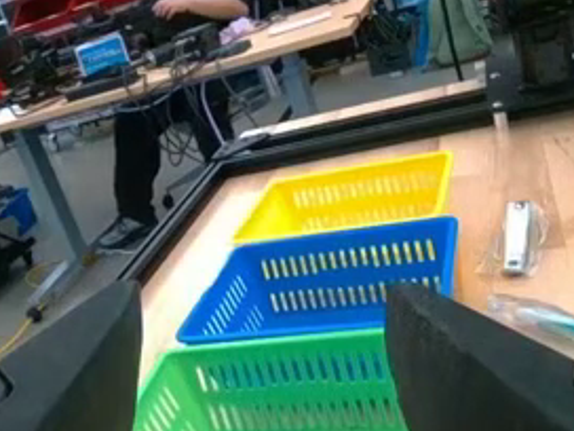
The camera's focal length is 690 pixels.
> The spot at 96,419 is how far from the camera? [cm] Roughly is fine.
8
> What's the depth of the spot at 275,419 in this frame? [cm] Roughly is fine.
38
> Not the pixel distance, the real one: how far is the spot at 477,195 from the spot at 334,267? [cm] Roughly is fine.
18
